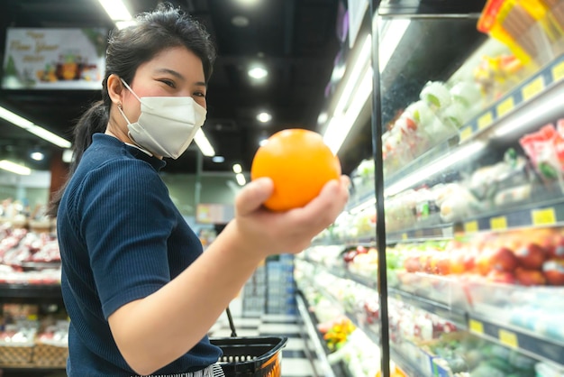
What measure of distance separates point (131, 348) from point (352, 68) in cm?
211

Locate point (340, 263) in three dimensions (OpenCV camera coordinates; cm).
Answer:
(52, 68, 362)

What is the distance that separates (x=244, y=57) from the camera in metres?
6.47

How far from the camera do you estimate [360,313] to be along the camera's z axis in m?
2.66

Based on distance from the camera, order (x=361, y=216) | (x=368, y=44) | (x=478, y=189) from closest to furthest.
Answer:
(x=478, y=189), (x=368, y=44), (x=361, y=216)

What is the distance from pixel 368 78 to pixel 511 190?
4.65 feet

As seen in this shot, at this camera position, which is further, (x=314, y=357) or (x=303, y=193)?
(x=314, y=357)

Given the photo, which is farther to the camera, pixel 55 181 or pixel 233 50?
pixel 55 181

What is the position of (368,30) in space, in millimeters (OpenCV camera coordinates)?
(398, -732, 1859)

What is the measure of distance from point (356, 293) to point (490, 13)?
251 cm

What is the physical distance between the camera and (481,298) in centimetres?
104

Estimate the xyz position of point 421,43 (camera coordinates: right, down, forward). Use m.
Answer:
(0.63, -0.66, 1.82)

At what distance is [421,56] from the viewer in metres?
1.90

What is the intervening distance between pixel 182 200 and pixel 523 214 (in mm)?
12861

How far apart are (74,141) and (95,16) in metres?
5.02

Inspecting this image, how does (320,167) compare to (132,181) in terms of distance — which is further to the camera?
(132,181)

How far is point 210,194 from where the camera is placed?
13.6 metres

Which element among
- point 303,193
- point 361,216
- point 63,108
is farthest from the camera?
point 63,108

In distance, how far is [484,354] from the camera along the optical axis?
1169 millimetres

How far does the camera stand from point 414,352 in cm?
161

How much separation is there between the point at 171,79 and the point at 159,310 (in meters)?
0.54

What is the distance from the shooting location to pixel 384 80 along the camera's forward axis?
1.95m

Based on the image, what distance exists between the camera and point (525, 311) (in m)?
0.89
